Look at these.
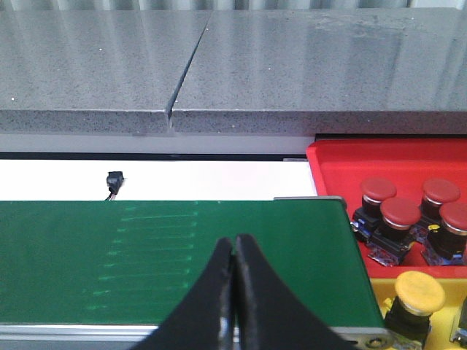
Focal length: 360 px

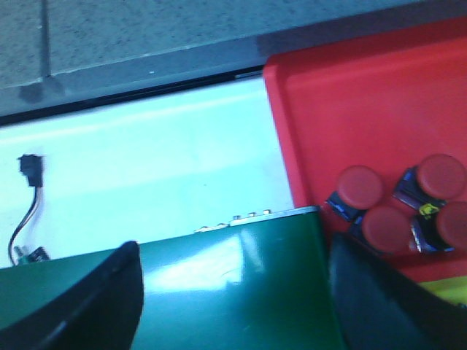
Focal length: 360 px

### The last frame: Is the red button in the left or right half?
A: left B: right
B: right

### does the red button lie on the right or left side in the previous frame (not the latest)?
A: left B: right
B: right

